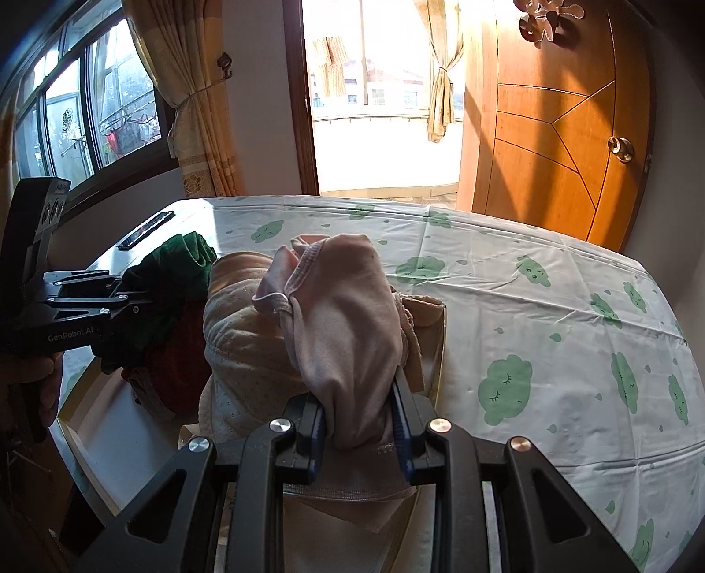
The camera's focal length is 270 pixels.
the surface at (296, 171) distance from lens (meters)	1.024
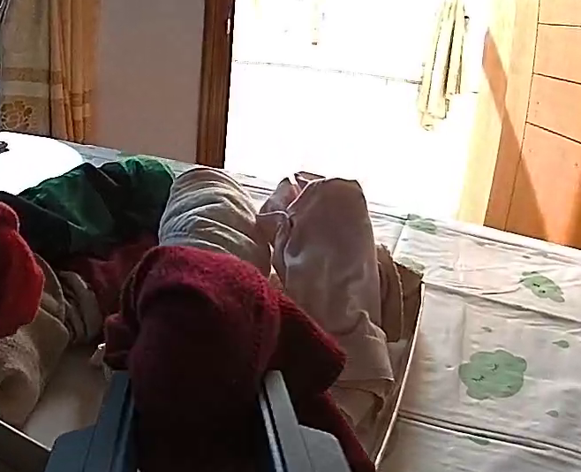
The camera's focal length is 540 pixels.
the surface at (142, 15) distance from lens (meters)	1.198
